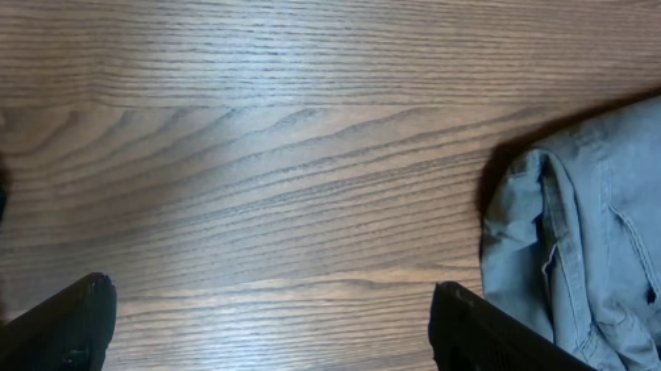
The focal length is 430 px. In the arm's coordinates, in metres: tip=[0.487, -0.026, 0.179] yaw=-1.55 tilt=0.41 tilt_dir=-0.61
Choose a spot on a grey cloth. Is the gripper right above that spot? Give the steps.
Grey cloth: pixel (587, 236)
Going straight down, the gripper lands at: (202, 161)
Offset right in the picture ≈ 0.262 m
Offset up in the picture ≈ -0.054 m
Picture right, in the arm's axes = (cos(yaw), sin(yaw)) = (cos(-1.55), sin(-1.55)) = (0.021, -1.000)
Picture up, in the arm's axes = (-sin(yaw), cos(yaw)) = (1.000, 0.021)
Move = offset right × picture right + offset up × picture up = 0.262 × (0.021, -1.000) + (-0.054) × (1.000, 0.021) = (-0.048, -0.263) m
Goal = tip + move = (0.487, -0.026) + (-0.048, -0.263) = (0.439, -0.289) m
Distance to move = √((-0.048)² + (-0.263)²) = 0.267 m
Lined up (within 0.02 m)? 0.267 ≥ 0.02, so no
